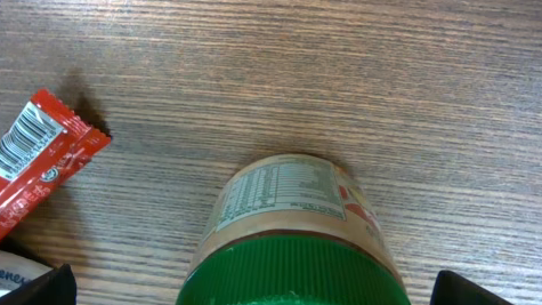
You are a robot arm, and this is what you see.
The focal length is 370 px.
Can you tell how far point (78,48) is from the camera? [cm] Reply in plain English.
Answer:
I'd say 14.2 cm.
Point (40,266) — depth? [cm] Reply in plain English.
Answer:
Approximately 17.2 cm.
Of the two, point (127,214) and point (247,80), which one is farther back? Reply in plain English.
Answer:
It's point (127,214).
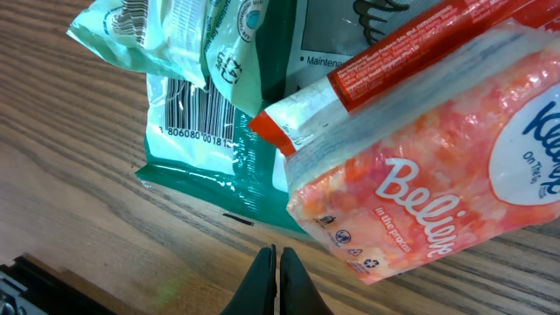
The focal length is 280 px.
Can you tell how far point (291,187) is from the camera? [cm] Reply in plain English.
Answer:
I'd say 8.2 cm.
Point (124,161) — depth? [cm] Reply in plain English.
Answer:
Approximately 18.0 cm.
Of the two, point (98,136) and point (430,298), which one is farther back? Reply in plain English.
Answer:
It's point (98,136).
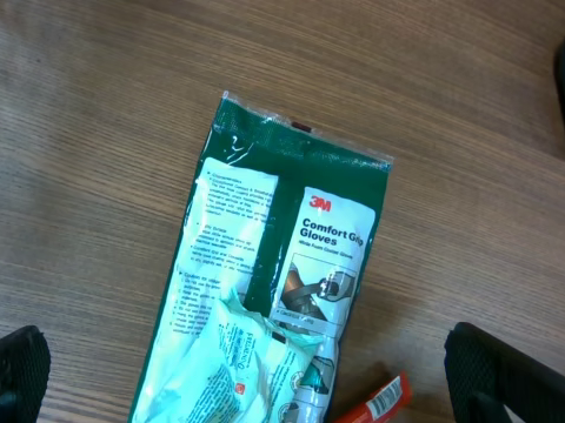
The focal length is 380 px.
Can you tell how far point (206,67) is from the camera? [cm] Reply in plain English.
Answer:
I'd say 26.8 cm.
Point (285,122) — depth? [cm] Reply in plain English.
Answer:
Approximately 27.2 cm.
